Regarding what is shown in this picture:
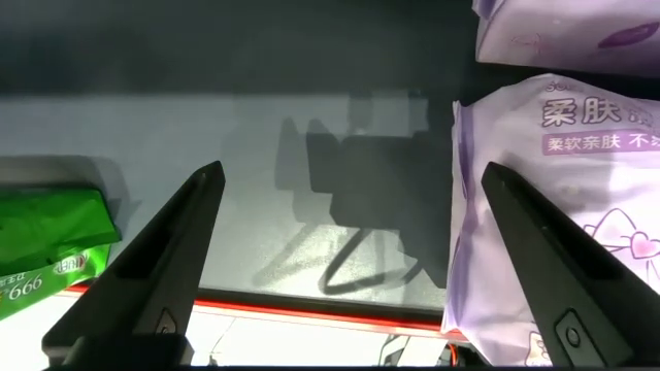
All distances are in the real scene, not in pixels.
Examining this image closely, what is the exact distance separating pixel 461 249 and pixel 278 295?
4.95 inches

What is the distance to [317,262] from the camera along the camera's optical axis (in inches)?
8.44

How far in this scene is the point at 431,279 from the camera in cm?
20.6

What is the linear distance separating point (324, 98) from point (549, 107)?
0.410 feet

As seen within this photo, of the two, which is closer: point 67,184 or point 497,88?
point 497,88

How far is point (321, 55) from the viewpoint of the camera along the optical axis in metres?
0.214

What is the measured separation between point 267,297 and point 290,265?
2.7cm

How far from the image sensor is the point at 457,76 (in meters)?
0.202

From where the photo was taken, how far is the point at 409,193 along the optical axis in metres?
0.208

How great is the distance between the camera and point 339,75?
0.698 ft

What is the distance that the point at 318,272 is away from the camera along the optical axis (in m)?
0.215

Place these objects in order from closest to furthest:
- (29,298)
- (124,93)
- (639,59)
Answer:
(639,59), (29,298), (124,93)

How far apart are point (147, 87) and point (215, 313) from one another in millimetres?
163

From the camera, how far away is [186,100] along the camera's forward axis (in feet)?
0.749

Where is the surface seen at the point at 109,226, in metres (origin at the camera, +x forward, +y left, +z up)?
(0.235, 0.154, -0.023)

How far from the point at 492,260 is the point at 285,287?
131 millimetres

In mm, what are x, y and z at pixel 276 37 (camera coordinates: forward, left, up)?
(218, 35, 101)

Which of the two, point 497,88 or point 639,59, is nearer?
point 639,59

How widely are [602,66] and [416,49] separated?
9.6cm

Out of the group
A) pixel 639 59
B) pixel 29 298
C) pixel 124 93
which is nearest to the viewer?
pixel 639 59

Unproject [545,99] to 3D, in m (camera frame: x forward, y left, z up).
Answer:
(0.133, -0.086, 0.037)

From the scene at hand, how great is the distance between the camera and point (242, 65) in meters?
0.222

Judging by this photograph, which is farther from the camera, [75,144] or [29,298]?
[75,144]
